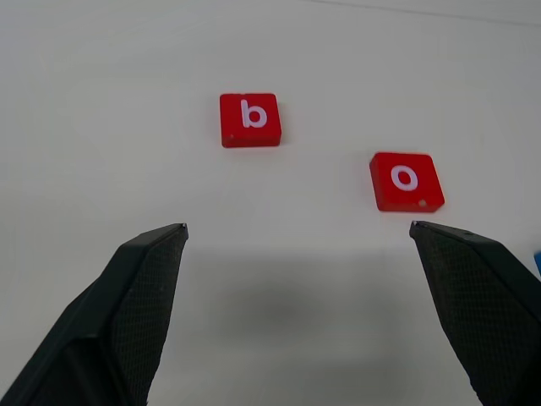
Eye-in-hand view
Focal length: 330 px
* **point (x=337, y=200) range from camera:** 17.9 cm
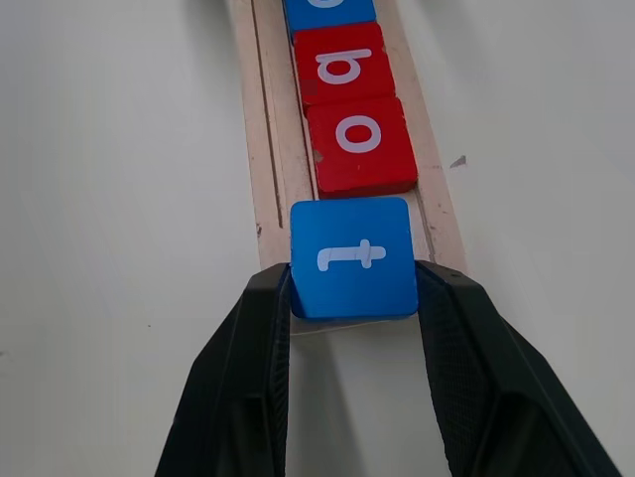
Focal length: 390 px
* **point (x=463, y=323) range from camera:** 6.8 cm
